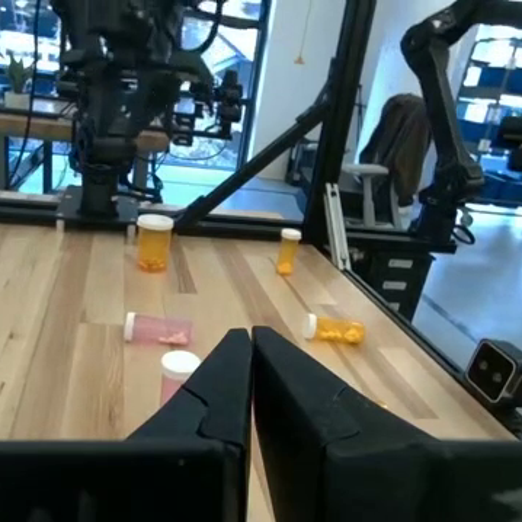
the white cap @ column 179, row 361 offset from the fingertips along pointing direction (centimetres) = 18.4
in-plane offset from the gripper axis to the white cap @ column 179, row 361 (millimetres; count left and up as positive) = [29, -116]
